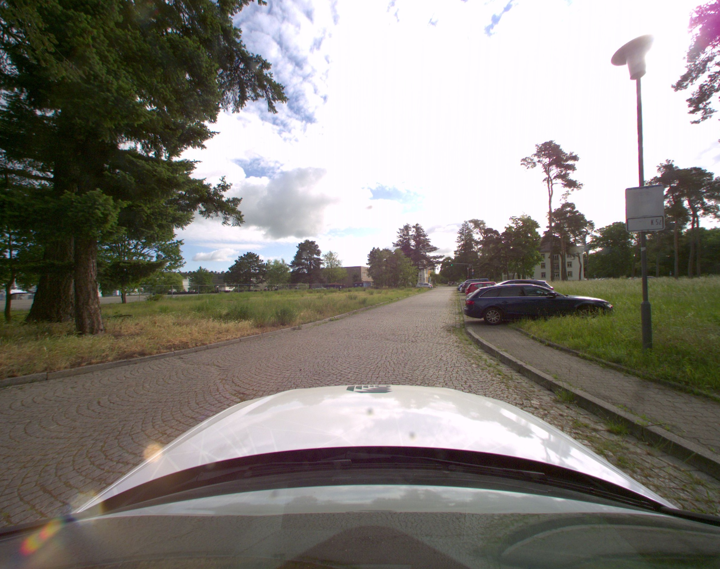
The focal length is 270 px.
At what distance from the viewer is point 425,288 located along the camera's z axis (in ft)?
189

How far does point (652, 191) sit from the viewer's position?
14.8 ft

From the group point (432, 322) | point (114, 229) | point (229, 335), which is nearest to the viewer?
point (114, 229)

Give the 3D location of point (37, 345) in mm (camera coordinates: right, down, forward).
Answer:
(-7203, 1363, 5921)

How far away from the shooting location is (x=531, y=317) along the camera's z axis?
8.46m

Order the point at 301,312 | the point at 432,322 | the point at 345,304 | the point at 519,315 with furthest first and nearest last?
the point at 345,304 → the point at 301,312 → the point at 432,322 → the point at 519,315

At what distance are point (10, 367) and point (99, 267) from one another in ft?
10.7

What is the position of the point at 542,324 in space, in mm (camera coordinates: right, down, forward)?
(5016, 1176, 7631)

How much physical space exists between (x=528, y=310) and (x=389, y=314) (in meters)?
6.40

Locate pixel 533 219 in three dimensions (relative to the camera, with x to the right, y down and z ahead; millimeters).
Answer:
(48613, -18148, 77673)

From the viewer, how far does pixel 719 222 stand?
147 feet

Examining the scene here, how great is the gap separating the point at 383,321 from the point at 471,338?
4299mm

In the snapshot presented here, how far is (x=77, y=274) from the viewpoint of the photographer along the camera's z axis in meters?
7.01

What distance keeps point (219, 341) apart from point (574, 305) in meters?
11.2

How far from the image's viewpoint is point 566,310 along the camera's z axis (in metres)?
8.94

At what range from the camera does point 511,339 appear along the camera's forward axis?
6871 mm

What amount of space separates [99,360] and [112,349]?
1.72ft

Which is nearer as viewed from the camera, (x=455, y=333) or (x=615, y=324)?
(x=615, y=324)

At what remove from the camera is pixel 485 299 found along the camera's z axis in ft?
32.5

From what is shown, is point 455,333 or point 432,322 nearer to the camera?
point 455,333

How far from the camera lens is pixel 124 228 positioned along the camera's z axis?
21.8ft

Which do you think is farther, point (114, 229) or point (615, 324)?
point (114, 229)

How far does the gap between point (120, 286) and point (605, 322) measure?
1273 centimetres
